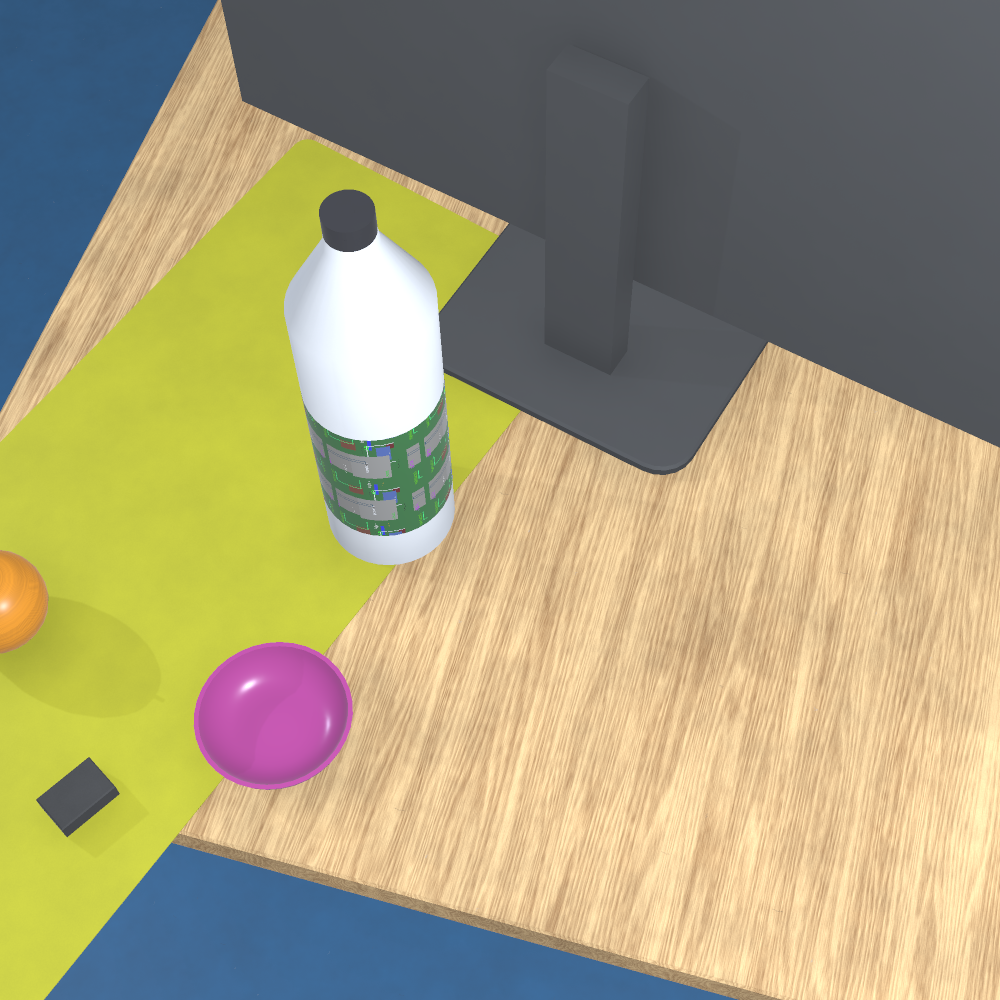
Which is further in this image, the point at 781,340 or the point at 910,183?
the point at 781,340

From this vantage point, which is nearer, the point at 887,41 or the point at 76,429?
the point at 887,41

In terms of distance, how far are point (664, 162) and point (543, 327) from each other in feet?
0.719

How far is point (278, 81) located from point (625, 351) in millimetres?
315

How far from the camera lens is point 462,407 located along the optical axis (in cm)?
117.5

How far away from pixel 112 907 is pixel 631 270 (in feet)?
1.733

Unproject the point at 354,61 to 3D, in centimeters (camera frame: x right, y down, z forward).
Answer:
(-9.8, -29.5, 109.9)

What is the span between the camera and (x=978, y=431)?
104.2 centimetres

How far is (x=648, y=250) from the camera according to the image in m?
1.083

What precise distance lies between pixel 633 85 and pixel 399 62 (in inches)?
7.66

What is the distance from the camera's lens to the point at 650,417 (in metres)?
1.156

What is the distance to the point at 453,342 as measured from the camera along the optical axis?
1.193 metres

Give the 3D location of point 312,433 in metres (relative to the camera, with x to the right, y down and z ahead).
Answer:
(-0.116, -0.041, 1.011)

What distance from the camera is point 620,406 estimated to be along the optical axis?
3.809 ft

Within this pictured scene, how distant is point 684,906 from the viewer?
38.81 inches

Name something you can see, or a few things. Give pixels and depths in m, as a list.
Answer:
- monitor [679,190]: 1.019 m
- block [78,796]: 1.014 m

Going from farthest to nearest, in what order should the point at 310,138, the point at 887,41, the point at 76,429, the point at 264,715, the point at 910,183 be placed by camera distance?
the point at 310,138 > the point at 76,429 > the point at 264,715 > the point at 910,183 > the point at 887,41

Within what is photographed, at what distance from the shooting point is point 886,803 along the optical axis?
1017 millimetres
